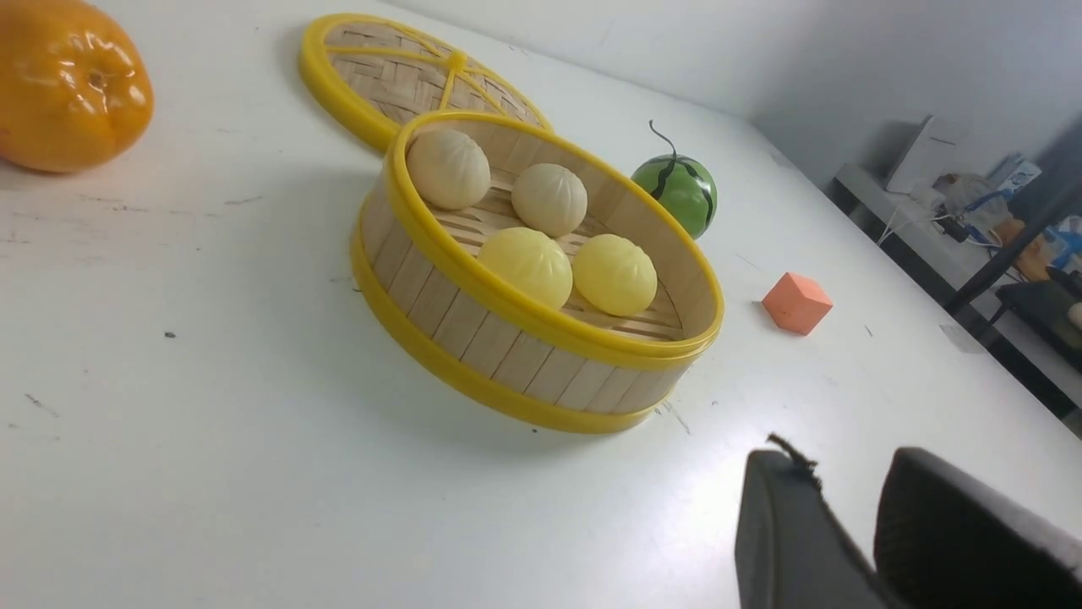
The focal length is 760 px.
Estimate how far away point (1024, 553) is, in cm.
8.9
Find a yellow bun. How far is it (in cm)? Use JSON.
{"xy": [614, 267], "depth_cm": 44.4}
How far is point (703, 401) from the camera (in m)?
0.493
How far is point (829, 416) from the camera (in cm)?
56.7
